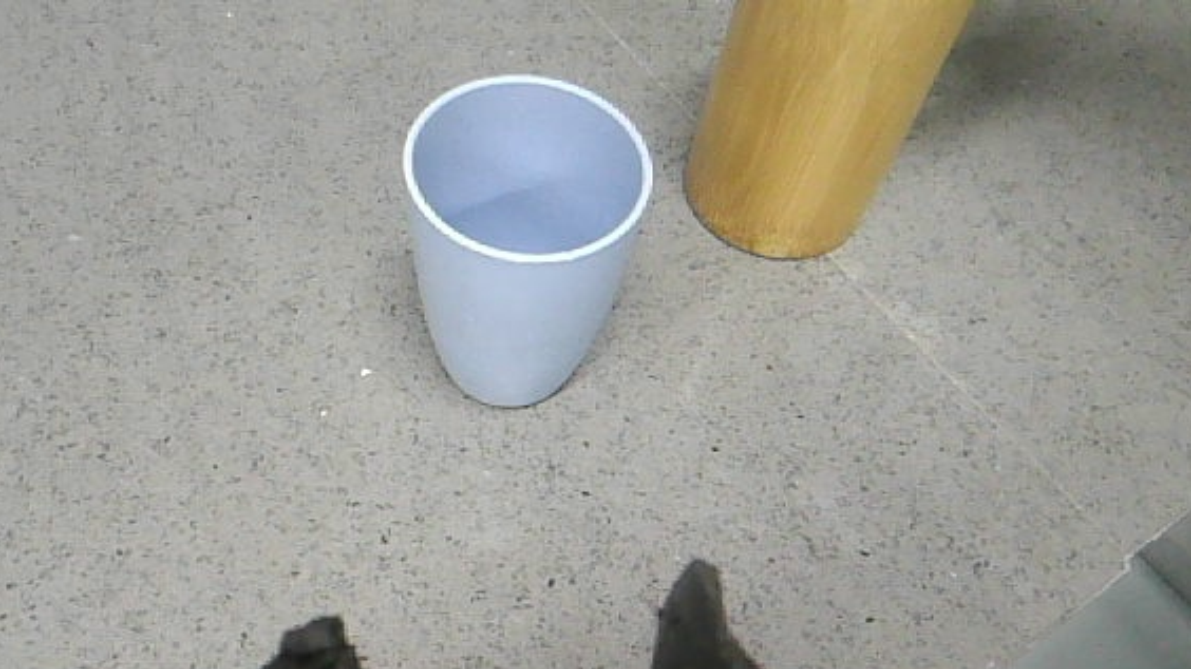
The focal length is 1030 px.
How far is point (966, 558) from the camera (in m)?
0.390
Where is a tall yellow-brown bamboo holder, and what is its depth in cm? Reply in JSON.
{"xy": [820, 83], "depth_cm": 37.4}
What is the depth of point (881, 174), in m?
0.429
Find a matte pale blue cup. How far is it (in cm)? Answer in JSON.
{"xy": [531, 178], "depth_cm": 37.4}
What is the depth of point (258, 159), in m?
0.460
